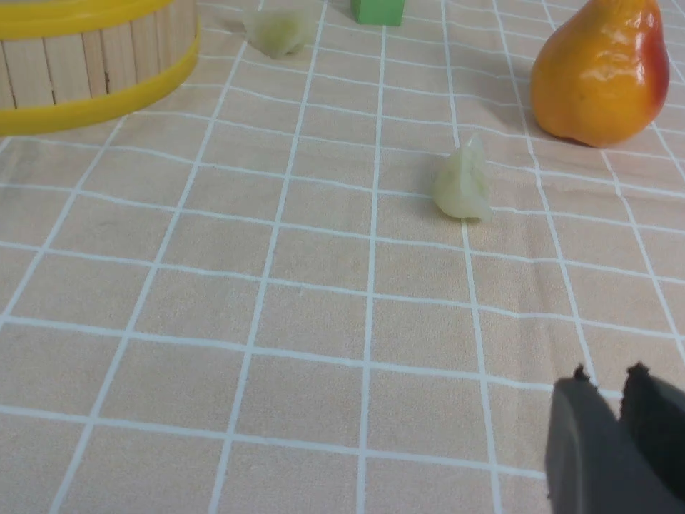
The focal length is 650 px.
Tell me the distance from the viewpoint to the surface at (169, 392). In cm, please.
24.1 centimeters
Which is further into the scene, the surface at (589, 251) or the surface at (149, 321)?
The surface at (589, 251)
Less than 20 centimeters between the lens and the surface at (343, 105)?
No
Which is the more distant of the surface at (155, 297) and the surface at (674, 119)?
The surface at (674, 119)
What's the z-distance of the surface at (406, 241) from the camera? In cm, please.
32.2 centimeters
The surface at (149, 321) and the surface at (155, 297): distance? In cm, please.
1.3 centimeters
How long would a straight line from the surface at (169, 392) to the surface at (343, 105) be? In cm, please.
23.4 centimeters
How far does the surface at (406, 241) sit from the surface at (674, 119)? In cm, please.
26.0 centimeters
